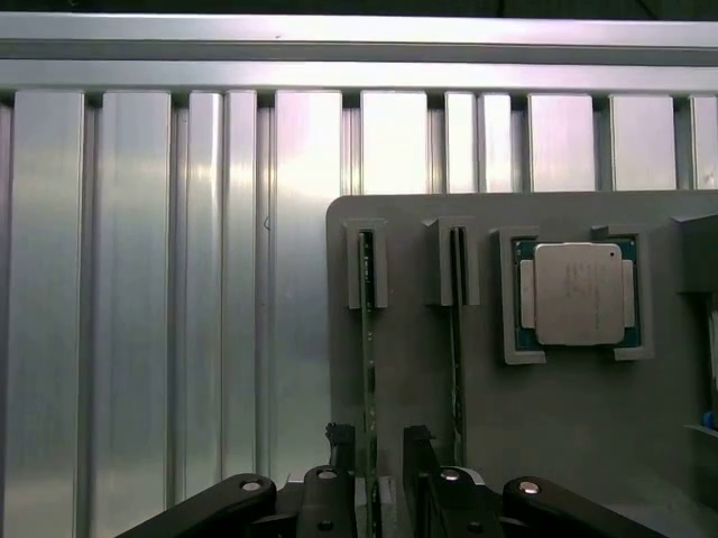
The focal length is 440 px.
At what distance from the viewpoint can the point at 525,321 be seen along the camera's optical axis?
183 mm

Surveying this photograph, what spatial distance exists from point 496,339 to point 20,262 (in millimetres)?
215

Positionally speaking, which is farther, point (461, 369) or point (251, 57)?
point (251, 57)

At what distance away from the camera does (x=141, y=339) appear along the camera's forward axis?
0.197 m

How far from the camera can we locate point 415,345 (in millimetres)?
194

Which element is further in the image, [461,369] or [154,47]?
[154,47]

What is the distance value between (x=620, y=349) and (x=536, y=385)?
0.038 metres

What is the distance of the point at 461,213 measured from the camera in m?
0.198

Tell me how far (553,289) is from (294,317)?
11.2 cm

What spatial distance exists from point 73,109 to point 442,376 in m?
0.207

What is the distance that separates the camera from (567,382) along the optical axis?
0.639 feet

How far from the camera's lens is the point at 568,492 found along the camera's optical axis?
97mm

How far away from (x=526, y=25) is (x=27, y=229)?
0.826 ft

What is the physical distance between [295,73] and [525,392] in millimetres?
180

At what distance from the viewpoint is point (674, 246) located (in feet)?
0.656

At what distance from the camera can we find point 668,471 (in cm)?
19.5

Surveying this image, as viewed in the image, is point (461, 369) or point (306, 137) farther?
point (306, 137)

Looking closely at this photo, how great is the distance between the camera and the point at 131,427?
0.640 ft

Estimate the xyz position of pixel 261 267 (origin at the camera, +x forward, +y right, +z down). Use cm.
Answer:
(20.1, -4.4, -0.3)

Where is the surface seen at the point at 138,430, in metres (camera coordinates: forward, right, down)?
(0.195, -0.098, 0.070)

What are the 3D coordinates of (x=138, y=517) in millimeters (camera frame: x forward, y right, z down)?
(193, -97, 108)
